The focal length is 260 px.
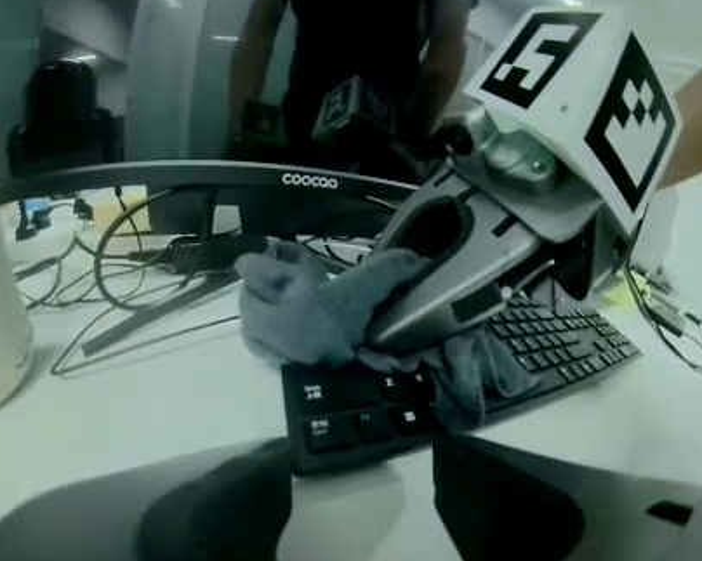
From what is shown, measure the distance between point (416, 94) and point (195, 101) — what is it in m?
0.175

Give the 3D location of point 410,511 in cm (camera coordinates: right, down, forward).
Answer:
(2.6, 9.9, 8.6)

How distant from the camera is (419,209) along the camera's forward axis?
0.161 metres

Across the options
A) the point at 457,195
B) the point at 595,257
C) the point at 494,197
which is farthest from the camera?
the point at 457,195

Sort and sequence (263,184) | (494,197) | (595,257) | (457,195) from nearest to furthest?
1. (595,257)
2. (494,197)
3. (457,195)
4. (263,184)

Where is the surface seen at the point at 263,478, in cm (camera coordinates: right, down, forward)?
(-2.6, 5.6, 6.0)

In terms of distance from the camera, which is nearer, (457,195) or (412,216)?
(457,195)

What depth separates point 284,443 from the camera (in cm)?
8.3

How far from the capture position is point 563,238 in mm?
80

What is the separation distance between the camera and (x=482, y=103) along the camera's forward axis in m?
0.109

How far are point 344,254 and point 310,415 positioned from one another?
287 mm

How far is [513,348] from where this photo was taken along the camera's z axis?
199 mm

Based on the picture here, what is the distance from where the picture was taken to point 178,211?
312 millimetres

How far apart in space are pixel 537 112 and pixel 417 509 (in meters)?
0.167

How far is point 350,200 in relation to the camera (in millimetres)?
408

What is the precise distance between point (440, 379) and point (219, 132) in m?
0.223

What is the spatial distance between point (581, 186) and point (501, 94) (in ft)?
0.180

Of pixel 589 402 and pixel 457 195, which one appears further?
pixel 589 402

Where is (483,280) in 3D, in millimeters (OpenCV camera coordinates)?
(56, -1, 103)

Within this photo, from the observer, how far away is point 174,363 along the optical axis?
14.3 cm

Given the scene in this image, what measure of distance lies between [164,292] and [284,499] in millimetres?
219

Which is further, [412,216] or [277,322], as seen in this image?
[412,216]

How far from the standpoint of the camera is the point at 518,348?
198 millimetres
